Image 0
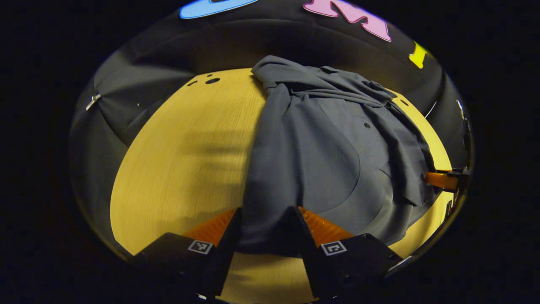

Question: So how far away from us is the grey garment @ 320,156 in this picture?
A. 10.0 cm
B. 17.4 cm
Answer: B.

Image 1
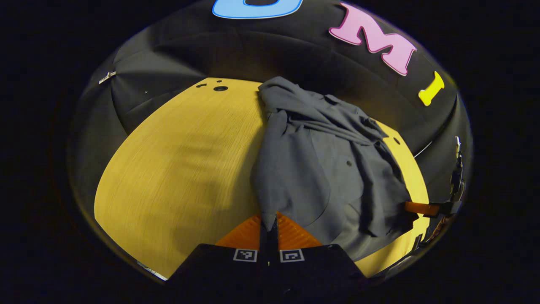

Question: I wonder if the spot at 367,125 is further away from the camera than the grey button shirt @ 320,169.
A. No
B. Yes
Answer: B.

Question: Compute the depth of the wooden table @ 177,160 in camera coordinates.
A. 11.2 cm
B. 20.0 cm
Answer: B.

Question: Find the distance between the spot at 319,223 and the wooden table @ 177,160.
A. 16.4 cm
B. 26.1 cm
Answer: B.

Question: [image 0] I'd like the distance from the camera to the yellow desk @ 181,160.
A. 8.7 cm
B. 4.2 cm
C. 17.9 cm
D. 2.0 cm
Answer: C.

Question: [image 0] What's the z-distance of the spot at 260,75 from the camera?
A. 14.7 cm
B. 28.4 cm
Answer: B.

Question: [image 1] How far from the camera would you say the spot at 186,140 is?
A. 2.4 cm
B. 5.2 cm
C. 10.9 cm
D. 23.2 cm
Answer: D.

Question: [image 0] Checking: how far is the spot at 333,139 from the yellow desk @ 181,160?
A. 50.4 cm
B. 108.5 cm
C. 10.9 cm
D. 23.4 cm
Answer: D.

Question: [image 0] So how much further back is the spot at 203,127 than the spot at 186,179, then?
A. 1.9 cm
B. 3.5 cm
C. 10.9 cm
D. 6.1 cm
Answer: D.

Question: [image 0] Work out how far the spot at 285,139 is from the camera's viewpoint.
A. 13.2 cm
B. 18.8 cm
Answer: B.

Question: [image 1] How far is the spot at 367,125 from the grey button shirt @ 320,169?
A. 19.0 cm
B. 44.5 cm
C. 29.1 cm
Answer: C.

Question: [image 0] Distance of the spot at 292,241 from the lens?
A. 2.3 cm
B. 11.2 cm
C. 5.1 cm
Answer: B.

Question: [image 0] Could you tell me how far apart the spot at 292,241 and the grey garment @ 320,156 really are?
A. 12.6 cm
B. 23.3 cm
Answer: A.

